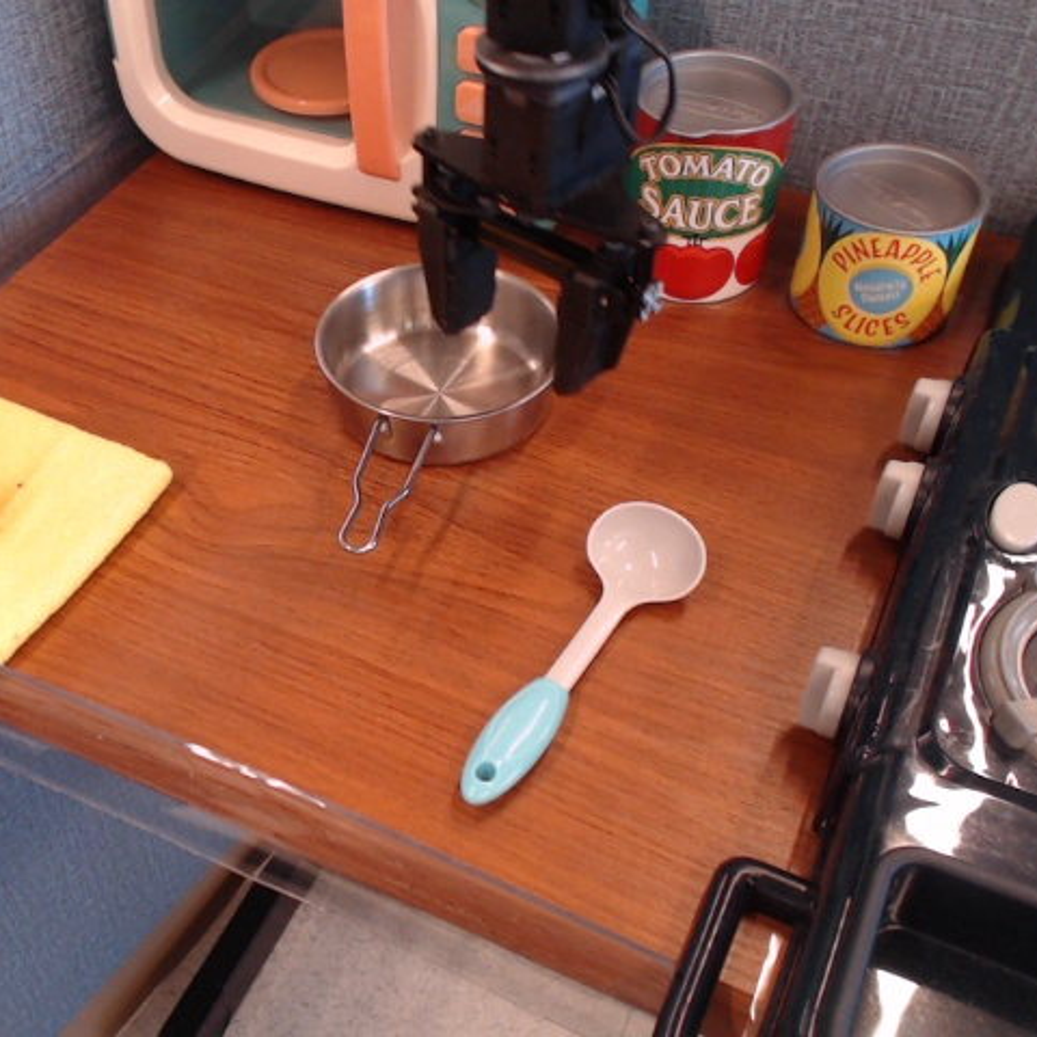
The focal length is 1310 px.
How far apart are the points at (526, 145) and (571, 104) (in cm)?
1.8
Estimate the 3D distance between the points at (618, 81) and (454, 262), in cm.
8.5
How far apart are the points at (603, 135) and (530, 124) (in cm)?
3.1
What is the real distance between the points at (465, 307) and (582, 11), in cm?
12.5
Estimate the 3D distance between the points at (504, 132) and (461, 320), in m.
0.086
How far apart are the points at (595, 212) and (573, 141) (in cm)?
2.3
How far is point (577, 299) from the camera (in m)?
0.415
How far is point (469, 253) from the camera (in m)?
0.466
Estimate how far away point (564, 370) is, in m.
0.438
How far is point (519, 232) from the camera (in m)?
0.435
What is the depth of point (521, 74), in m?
0.381
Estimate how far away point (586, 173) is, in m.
0.418
